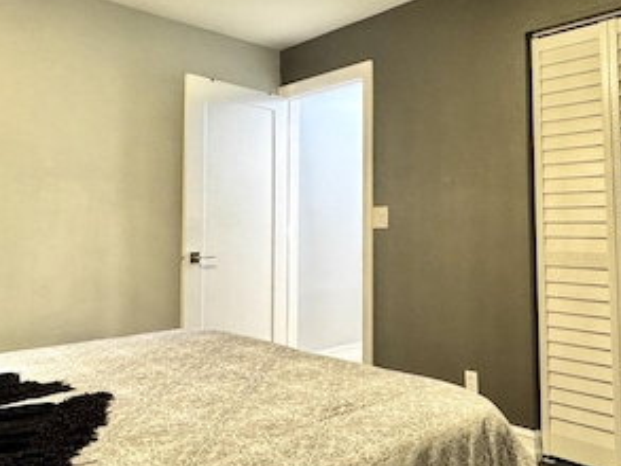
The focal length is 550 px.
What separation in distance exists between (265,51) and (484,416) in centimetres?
328

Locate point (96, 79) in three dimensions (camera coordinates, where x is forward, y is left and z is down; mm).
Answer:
(3275, 1176, -884)

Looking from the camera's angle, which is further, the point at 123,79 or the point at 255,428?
the point at 123,79

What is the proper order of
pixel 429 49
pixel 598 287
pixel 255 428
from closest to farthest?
pixel 255 428 → pixel 598 287 → pixel 429 49

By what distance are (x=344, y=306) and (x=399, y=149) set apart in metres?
1.94

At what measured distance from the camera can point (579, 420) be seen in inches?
95.0

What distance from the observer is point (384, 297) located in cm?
331

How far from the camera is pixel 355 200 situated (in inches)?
194

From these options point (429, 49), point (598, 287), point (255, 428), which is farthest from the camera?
point (429, 49)

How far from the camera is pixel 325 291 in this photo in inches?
185

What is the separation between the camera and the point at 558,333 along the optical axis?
2.48 metres

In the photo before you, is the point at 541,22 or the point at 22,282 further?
the point at 22,282

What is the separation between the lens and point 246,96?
3.75 meters

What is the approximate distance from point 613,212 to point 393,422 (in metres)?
1.59

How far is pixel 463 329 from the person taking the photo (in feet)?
9.50

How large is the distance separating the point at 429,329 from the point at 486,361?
14.8 inches

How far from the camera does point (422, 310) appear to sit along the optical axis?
122 inches

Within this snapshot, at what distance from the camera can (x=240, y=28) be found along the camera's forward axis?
12.0 feet

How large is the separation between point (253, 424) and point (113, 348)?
3.35 feet

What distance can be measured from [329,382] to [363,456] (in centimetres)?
46

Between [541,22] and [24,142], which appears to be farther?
[24,142]

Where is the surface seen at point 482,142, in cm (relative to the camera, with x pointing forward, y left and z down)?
(279, -92, -48)

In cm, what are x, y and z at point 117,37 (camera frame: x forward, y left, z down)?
(333, 109, -116)
